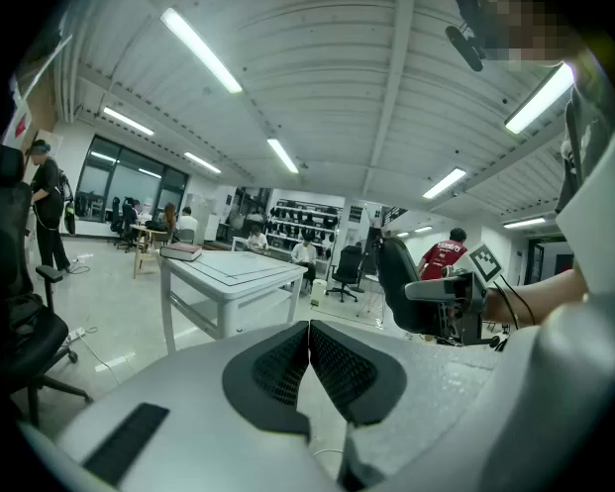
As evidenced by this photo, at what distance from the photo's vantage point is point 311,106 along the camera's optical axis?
163.8 centimetres

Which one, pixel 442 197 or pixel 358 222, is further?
pixel 358 222

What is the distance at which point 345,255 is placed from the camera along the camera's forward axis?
3.53 meters

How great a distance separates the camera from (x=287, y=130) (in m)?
2.26

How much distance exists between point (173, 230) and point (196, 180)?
2.82 m

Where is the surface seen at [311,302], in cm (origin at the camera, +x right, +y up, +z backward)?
(6.6, -97.0, -247.1)

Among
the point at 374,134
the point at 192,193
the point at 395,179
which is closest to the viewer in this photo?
the point at 374,134

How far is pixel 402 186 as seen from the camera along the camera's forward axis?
3.21 meters

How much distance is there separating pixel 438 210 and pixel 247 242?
5.30 metres

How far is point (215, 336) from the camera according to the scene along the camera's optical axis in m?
0.48

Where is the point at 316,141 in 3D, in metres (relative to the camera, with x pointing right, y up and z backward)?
(0.161, 1.963, -2.442)

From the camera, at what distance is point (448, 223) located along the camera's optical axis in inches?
155.50

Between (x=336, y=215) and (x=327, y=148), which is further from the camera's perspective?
(x=336, y=215)

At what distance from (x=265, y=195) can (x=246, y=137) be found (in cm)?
272.8

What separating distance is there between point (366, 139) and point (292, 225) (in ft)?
8.91

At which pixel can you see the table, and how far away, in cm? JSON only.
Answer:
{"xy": [233, 272], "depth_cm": 61.4}

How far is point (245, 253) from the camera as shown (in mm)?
1197

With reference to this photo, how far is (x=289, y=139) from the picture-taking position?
8.289 feet
